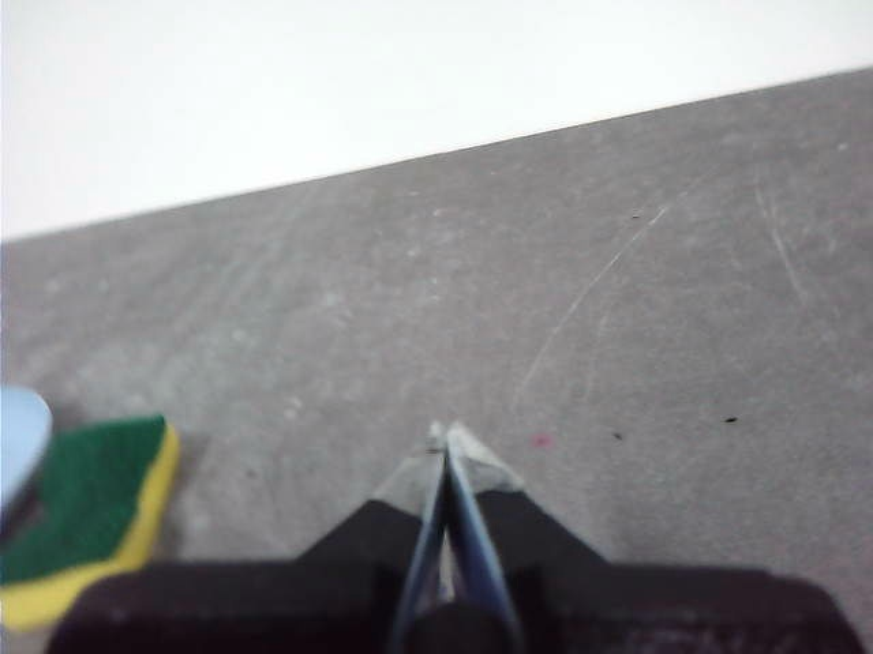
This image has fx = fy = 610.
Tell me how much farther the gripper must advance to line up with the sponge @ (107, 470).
15.1cm

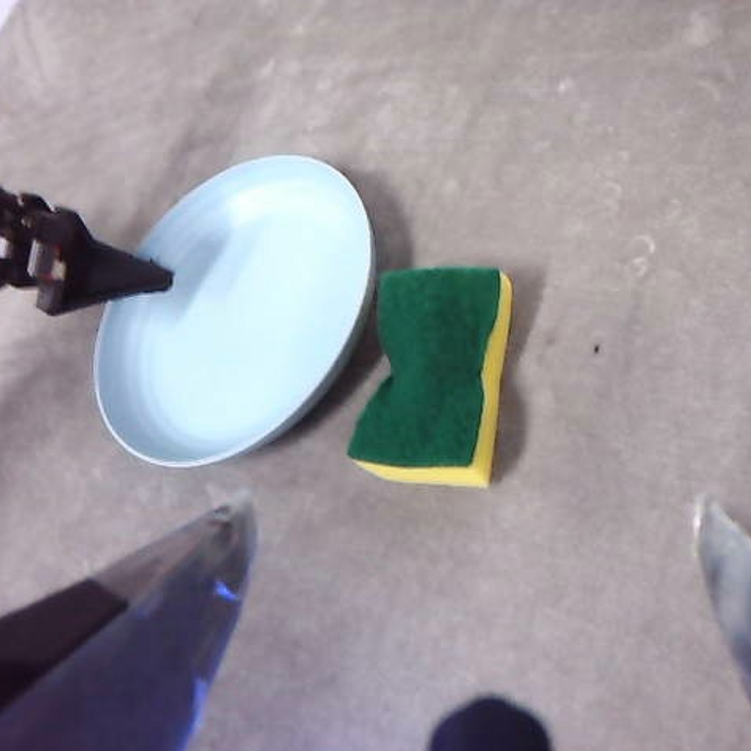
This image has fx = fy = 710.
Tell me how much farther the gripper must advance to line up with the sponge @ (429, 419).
13.1cm

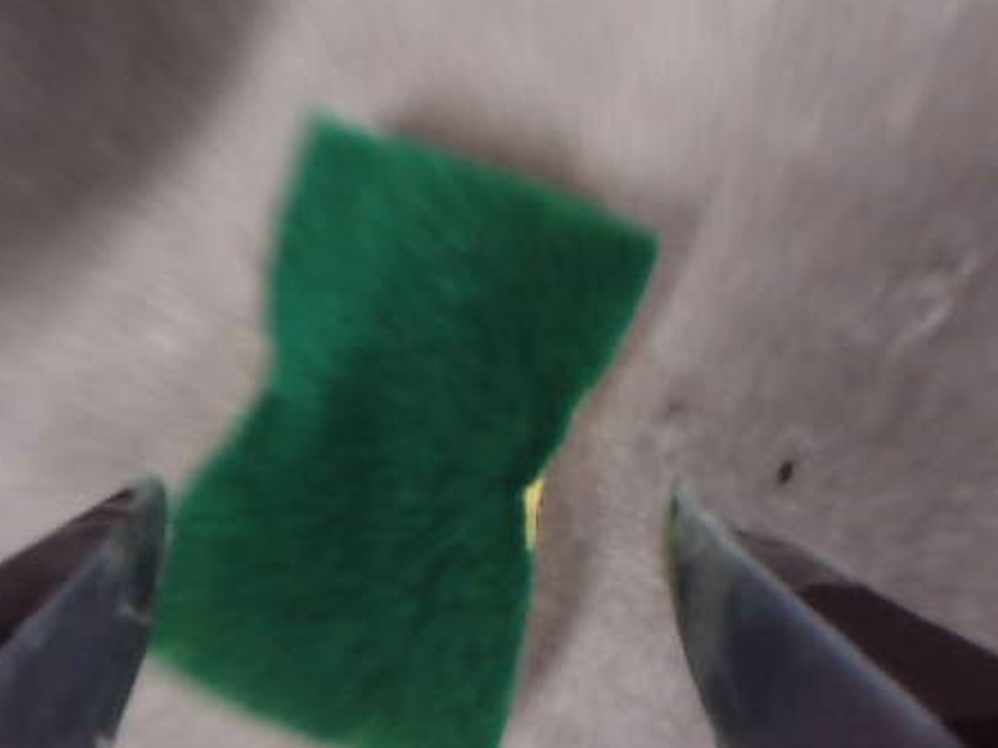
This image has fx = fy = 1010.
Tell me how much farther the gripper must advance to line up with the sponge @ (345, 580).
2.8cm

